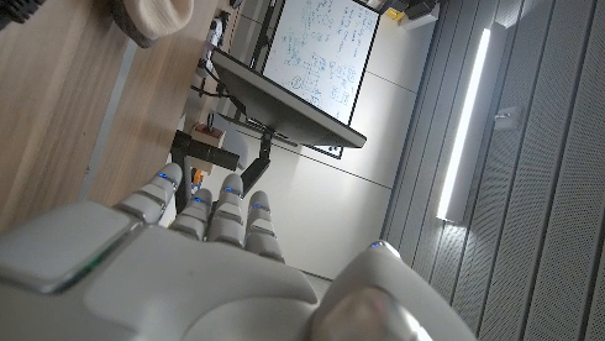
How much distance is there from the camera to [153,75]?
1.032 feet

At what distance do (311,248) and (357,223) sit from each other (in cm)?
45.4

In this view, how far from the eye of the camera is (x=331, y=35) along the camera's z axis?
2.081 metres

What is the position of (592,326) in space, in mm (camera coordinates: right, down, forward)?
(1064, 536, 1094)

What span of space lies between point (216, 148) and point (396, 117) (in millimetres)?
2248

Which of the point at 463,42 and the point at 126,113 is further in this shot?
the point at 463,42

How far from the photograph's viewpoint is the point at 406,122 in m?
2.554

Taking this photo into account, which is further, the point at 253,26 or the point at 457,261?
the point at 253,26

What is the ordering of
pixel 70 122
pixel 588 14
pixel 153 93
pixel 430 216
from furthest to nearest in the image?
1. pixel 430 216
2. pixel 588 14
3. pixel 153 93
4. pixel 70 122

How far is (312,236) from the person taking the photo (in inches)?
92.62

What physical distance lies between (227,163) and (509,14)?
222.1cm

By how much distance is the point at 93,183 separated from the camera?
24.6cm

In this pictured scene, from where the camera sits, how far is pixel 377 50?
8.293ft

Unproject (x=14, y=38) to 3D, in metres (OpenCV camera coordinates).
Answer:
(-0.146, -0.062, 0.128)

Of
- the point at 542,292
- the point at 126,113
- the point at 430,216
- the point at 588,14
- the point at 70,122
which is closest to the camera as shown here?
the point at 70,122

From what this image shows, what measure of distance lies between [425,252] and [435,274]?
0.547 feet

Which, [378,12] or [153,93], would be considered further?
[378,12]

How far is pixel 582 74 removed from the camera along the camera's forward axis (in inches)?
55.28

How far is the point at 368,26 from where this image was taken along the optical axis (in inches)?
84.62

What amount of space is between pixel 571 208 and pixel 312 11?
1.817 m

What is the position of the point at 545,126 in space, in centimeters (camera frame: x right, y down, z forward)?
(120.9, -20.1, 148.4)

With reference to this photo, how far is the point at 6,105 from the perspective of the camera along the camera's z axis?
135 millimetres

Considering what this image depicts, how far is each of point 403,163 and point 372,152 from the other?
0.283 m
